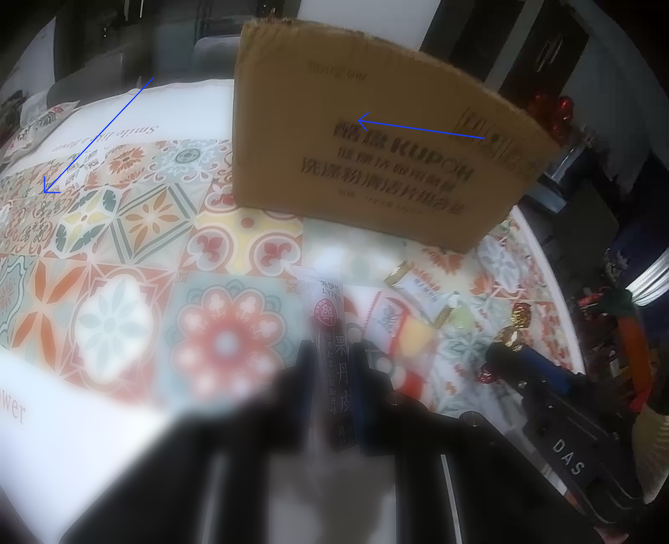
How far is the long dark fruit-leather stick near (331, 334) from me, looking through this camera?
5 inches
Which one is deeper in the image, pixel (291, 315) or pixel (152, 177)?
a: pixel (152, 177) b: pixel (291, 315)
a: pixel (152, 177)
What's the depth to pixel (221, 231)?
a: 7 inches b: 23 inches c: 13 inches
a: 7 inches
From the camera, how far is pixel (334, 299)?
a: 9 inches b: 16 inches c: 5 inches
c: 5 inches
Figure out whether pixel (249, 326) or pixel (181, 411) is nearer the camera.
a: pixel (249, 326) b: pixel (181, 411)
b: pixel (181, 411)
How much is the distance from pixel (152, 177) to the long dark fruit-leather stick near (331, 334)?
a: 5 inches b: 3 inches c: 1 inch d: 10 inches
d: 10 inches
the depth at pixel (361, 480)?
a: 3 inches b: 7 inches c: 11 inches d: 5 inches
d: 5 inches
